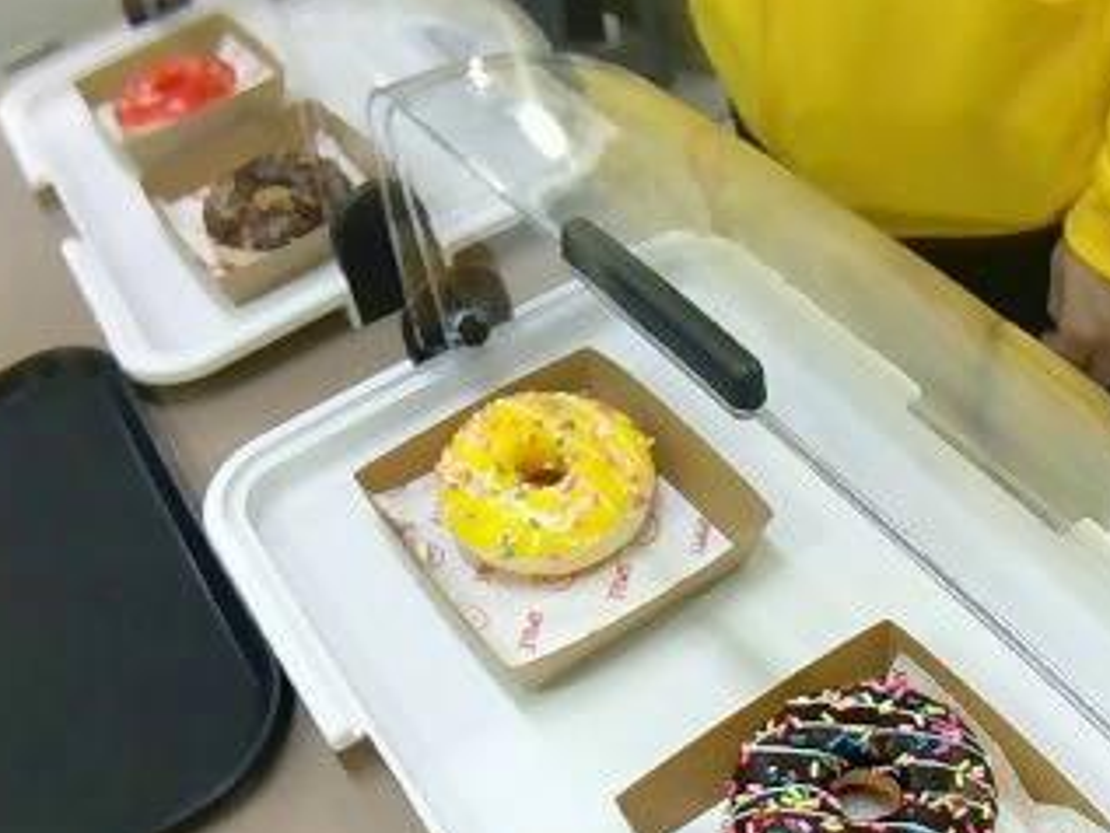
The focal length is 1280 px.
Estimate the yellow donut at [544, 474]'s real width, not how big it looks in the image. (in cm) 9.5cm
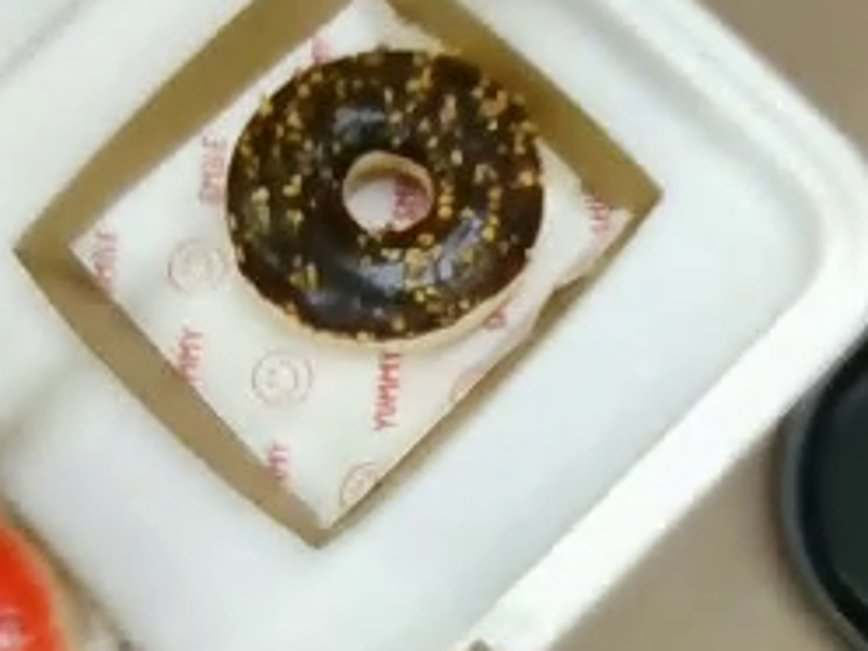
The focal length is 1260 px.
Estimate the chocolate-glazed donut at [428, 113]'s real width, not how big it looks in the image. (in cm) 8.9cm
